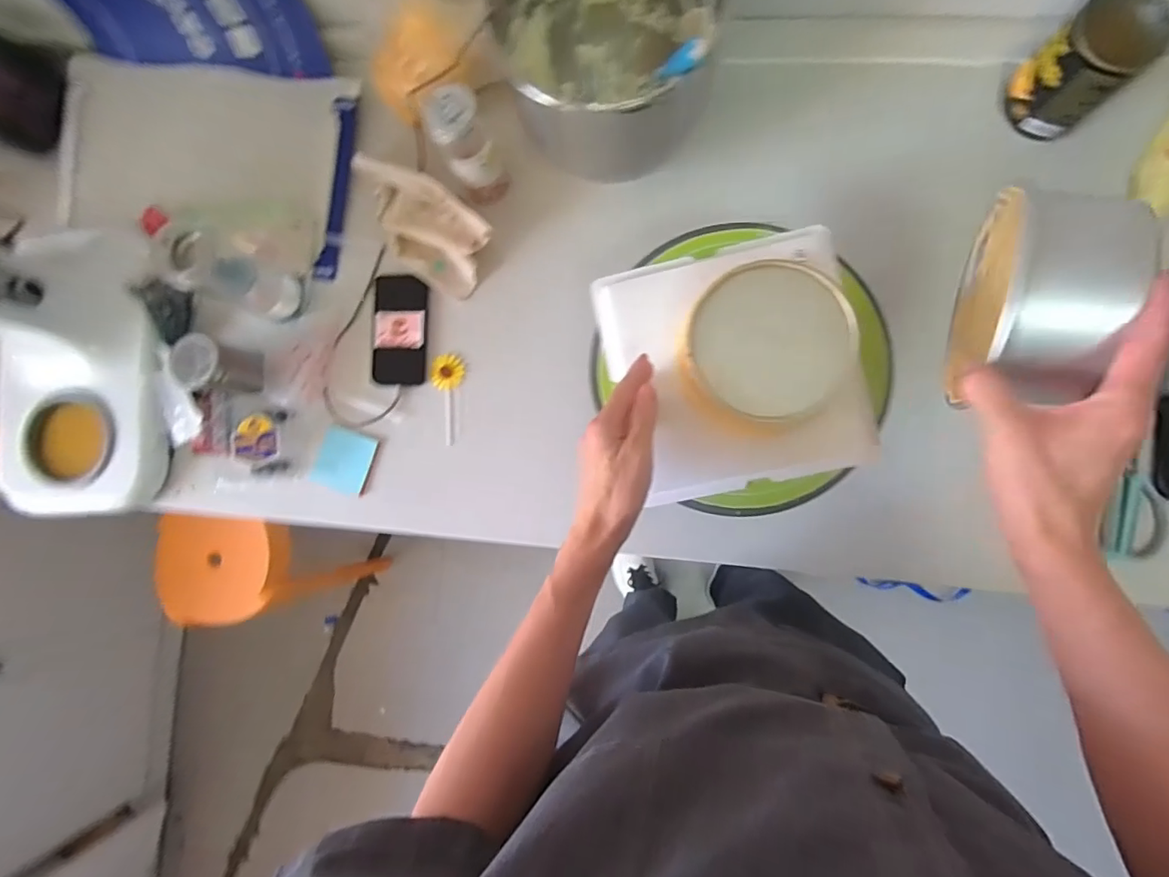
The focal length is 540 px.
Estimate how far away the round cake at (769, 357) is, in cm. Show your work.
Opposite edges: (678, 350), (859, 350)
True size ≈ 16.1 cm
Size in pixels = 859 - 678 = 181 px
Distance from the camera = focal length × true size / size in pixels = 540 × 16.1 / 181 = 48.0 cm
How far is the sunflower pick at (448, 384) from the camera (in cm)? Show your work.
Opposite edges: (460, 355), (445, 444)
True size ≈ 11.7 cm
Size in pixels = √((460 - 445)² + (444 - 355)²) = 90 px
Distance from the camera = focal length × true size / size in pixels = 540 × 11.7 / 90 = 70.2 cm
